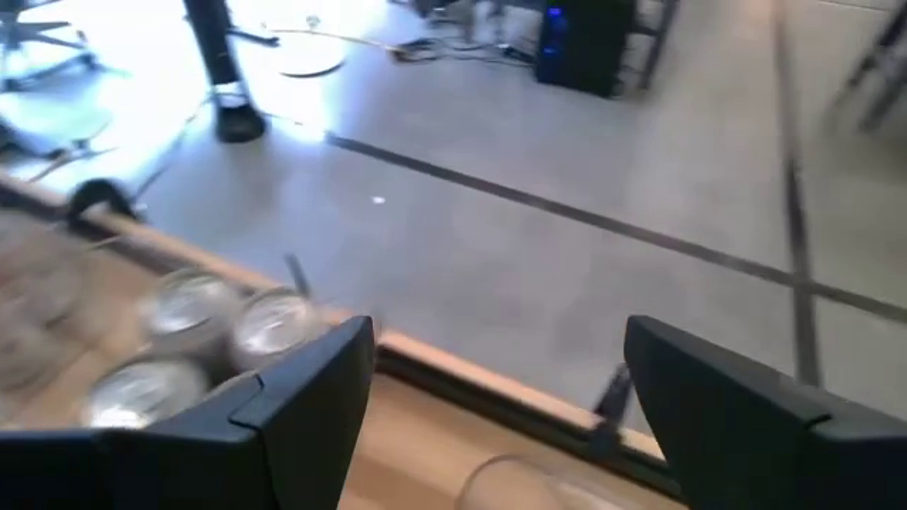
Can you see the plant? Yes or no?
No
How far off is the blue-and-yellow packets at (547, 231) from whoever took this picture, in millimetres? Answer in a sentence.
The camera can't see the blue-and-yellow packets from here.
